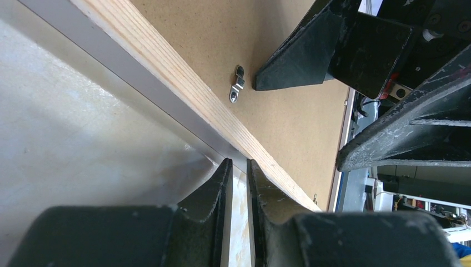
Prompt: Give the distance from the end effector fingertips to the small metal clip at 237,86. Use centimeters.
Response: 4.8

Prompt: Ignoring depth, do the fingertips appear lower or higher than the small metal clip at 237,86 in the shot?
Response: lower

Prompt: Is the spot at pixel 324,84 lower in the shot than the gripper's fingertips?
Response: no

